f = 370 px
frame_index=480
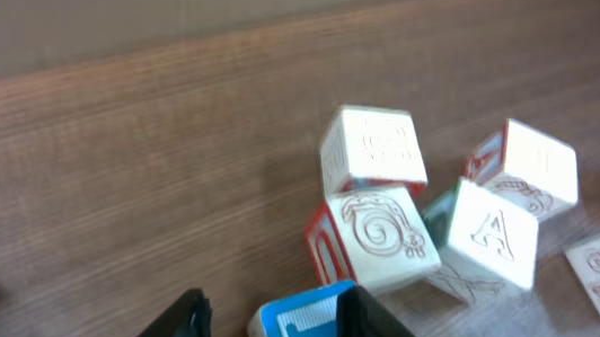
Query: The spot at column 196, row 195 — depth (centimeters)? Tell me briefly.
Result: Depth: 14.9 cm.
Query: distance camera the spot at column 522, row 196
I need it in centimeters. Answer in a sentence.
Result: It's about 15.3 cm away.
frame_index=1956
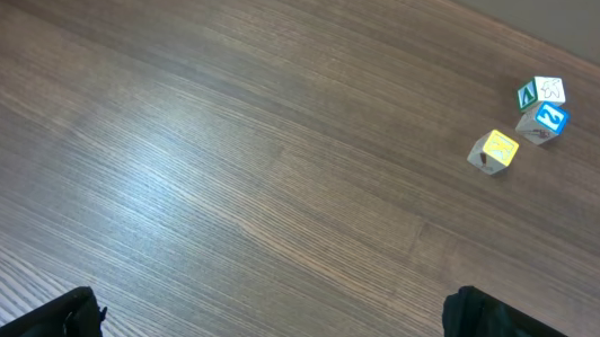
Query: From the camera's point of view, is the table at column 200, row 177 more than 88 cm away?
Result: no
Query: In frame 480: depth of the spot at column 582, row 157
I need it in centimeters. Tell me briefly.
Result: Roughly 21.6 cm.
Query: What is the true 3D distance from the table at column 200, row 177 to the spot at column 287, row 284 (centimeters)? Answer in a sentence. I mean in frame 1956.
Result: It's about 13.9 cm.
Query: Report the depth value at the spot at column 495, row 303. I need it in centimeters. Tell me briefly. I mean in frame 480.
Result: Looks like 15.4 cm.
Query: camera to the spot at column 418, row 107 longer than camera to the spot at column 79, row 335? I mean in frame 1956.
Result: yes
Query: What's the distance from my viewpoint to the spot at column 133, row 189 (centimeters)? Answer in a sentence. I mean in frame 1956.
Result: The depth is 36.2 cm.
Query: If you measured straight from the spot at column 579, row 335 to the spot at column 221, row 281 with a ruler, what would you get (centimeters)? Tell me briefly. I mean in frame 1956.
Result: 34.8 cm
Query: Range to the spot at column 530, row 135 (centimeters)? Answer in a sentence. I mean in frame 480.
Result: The depth is 16.1 cm.
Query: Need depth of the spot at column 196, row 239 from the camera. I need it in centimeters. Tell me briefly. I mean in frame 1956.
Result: Close to 35.3 cm.
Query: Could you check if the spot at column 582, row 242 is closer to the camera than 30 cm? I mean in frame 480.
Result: yes
